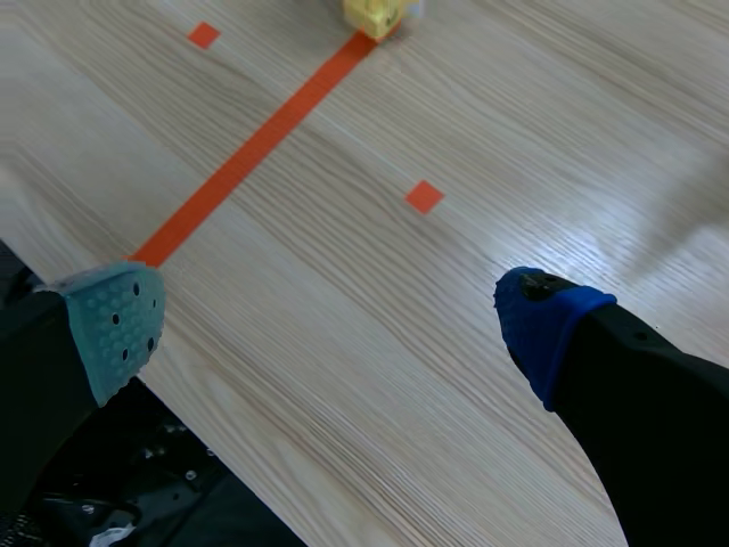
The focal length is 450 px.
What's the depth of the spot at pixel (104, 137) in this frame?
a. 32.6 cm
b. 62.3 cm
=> a. 32.6 cm
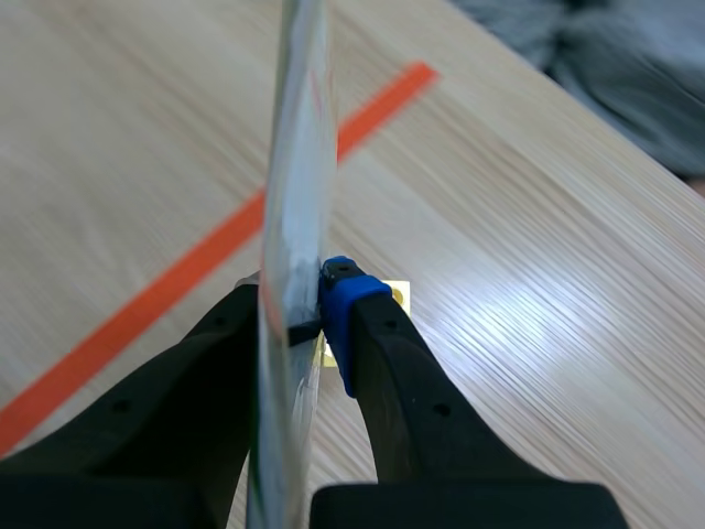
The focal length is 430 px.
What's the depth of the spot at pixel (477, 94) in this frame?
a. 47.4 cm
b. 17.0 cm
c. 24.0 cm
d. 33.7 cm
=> d. 33.7 cm
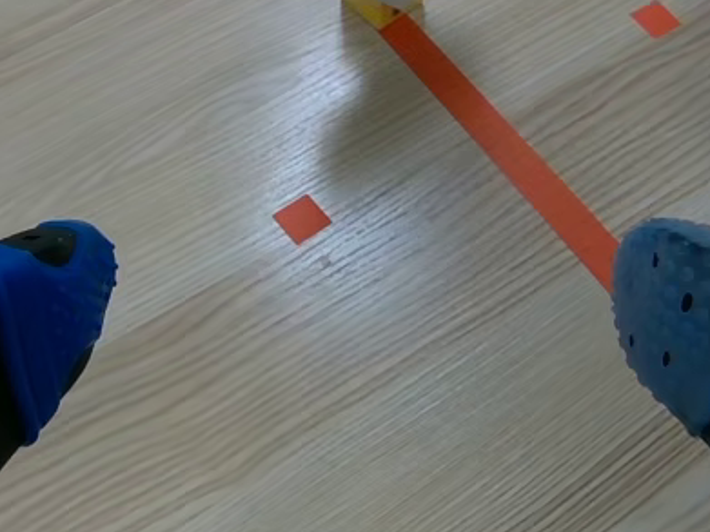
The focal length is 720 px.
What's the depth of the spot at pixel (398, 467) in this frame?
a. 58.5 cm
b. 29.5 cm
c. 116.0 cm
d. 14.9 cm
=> b. 29.5 cm
